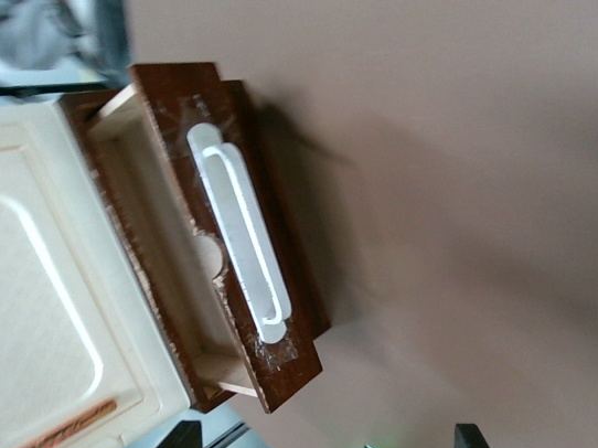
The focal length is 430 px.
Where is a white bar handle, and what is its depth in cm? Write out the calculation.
Pixel: (245, 245)
Opposite edges: (205, 123), (283, 335)
Size in the image = √((283 - 205)² + (335 - 123)²) = 226 px
True size ≈ 21.0 cm
Distance = focal length × true size / size in the image = 430 × 21.0 / 226 = 40.0 cm
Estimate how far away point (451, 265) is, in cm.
45.3
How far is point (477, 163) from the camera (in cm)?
38.8
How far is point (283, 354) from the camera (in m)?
0.429
